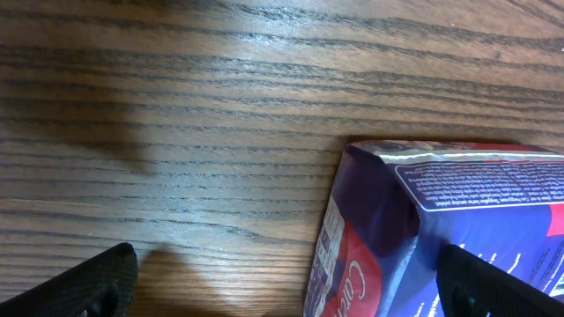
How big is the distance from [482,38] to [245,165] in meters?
0.119

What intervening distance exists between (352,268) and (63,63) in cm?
12.3

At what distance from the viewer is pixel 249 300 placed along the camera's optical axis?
16.3 centimetres

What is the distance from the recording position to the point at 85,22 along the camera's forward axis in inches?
3.47

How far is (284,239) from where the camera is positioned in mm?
149

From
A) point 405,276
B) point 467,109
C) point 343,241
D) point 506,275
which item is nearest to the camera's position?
point 506,275

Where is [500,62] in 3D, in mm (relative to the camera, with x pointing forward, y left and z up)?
(134, -103, 46)

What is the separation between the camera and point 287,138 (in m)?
0.124

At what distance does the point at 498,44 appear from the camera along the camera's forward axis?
130 millimetres

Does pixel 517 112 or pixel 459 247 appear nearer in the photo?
pixel 459 247

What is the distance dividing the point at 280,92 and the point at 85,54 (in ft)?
0.221

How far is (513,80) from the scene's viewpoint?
0.141m

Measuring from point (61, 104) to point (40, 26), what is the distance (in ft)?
0.078

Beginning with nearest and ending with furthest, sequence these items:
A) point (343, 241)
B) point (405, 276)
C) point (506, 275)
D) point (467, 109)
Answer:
point (506, 275), point (405, 276), point (343, 241), point (467, 109)

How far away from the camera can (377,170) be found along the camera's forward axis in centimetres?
10.5

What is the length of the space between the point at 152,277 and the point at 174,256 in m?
0.016

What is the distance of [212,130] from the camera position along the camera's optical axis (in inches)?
4.49

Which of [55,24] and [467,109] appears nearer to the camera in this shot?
[55,24]

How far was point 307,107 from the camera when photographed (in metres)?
0.120

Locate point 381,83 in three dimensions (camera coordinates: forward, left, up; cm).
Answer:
(12.3, -4.2, 3.3)

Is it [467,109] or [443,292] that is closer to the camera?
[443,292]

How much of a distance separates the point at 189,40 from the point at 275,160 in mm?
58

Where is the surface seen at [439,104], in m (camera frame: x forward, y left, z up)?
(0.136, -0.075, 0.026)
